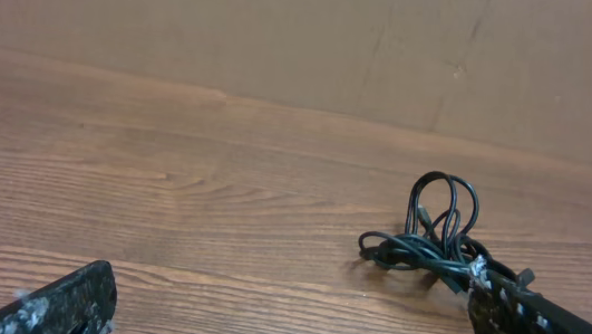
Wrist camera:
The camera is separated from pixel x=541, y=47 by 58 cm.
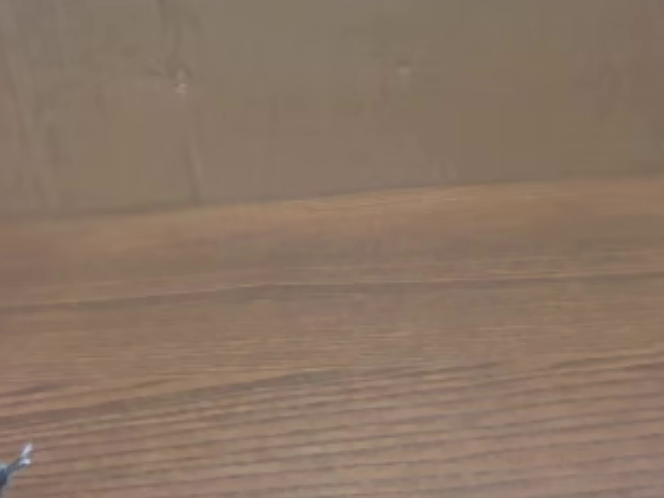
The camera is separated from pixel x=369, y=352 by 42 cm.
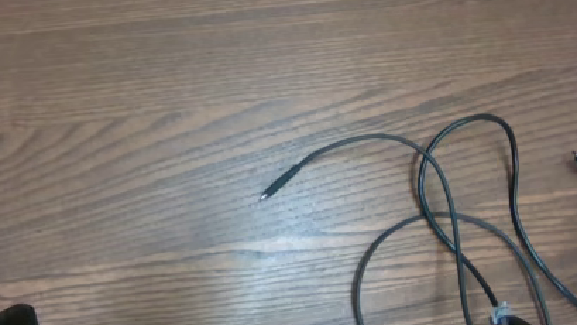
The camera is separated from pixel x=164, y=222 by 37 cm.
